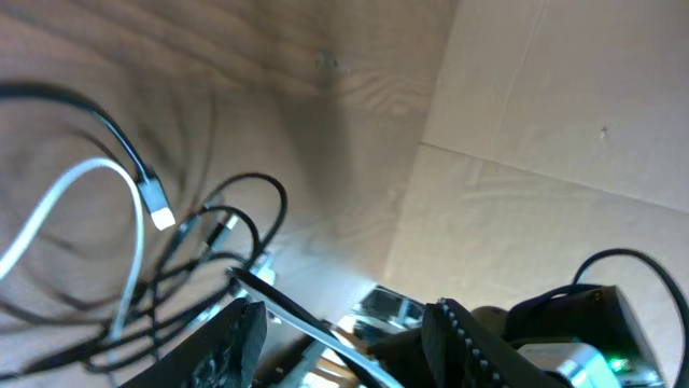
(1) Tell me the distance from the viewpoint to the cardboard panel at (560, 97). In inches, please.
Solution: I'd say 28.6in.
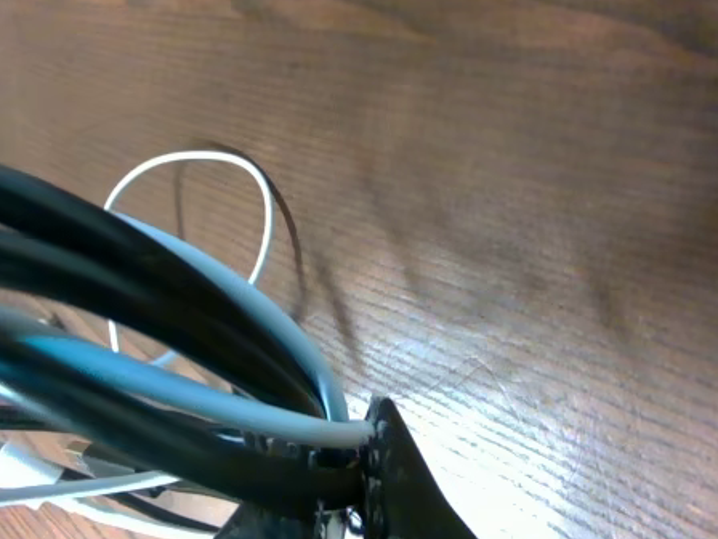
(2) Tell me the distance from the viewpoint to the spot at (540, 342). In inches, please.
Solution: I'd say 6.6in.
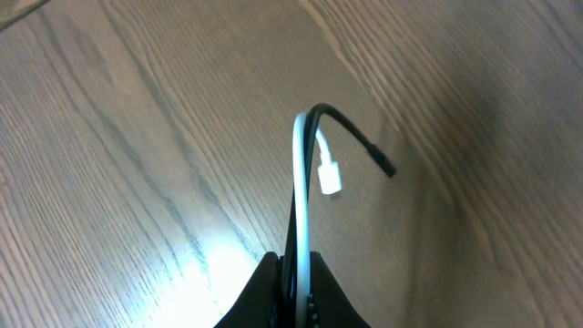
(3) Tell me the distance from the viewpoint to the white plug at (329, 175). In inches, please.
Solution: I'd say 11.9in.
